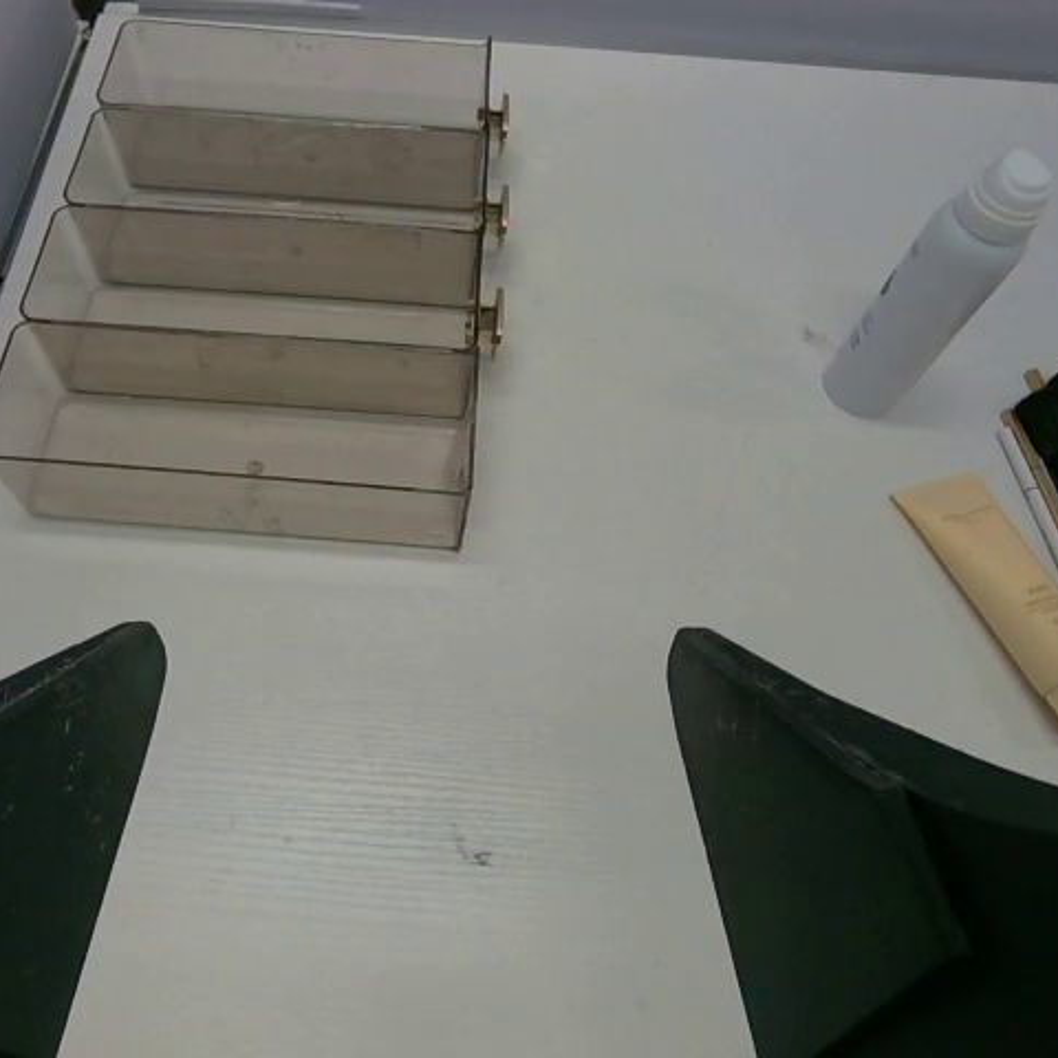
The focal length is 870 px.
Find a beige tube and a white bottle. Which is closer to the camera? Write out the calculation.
Beige tube: pixel (953, 512), depth ≈ 44.5 cm
White bottle: pixel (973, 241), depth ≈ 37.2 cm
Comparison: 37.2 < 44.5
Answer: white bottle
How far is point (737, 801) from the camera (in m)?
0.12
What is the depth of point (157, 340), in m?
0.42
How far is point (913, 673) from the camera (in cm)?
41.4
